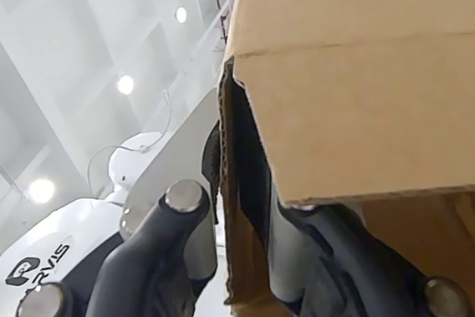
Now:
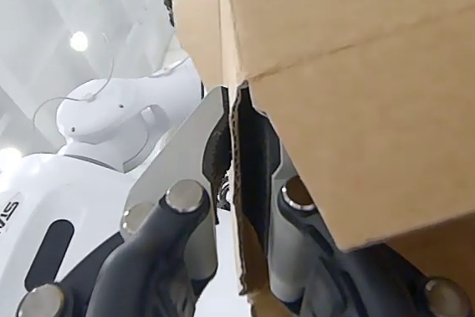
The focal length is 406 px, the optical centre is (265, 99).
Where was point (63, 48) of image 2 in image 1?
[110, 90]
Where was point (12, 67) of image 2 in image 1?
[60, 102]
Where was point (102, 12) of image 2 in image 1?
[150, 58]
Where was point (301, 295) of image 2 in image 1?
on the gripper
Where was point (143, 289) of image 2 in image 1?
on the gripper
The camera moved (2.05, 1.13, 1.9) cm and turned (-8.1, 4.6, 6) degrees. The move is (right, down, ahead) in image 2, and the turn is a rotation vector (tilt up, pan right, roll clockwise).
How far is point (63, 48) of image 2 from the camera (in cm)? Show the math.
Match in image 1: (110, 90)
Lens distortion: small
With the camera's turn undone = (110, 90) rotated by (8.1, -4.6, -6) degrees = (66, 50)
Disparity in x = 66 - 63 = 3 px, too small to triangulate
Depth ≈ 482.7 cm
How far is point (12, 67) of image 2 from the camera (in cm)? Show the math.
Match in image 1: (60, 102)
Lens distortion: small
With the camera's turn undone = (60, 102) rotated by (8.1, -4.6, -6) degrees = (14, 68)
Disparity in x = 14 - 12 = 2 px, too small to triangulate
Depth ≈ 417.1 cm
